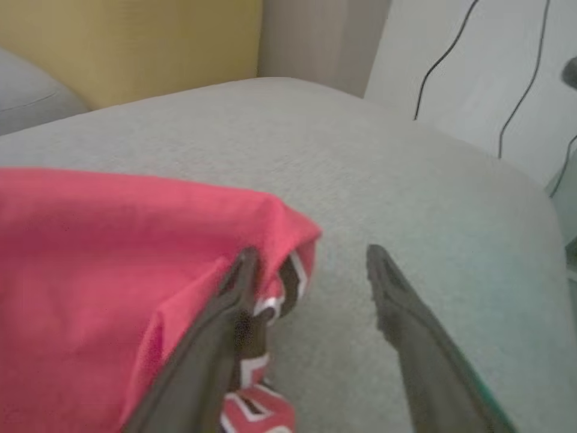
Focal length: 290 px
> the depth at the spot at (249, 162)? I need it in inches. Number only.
10.6
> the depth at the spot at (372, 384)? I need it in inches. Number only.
5.4
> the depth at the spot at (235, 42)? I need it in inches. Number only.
21.7
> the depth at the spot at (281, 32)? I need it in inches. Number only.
23.4
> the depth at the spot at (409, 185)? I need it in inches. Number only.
11.6
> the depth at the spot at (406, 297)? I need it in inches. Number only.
3.1
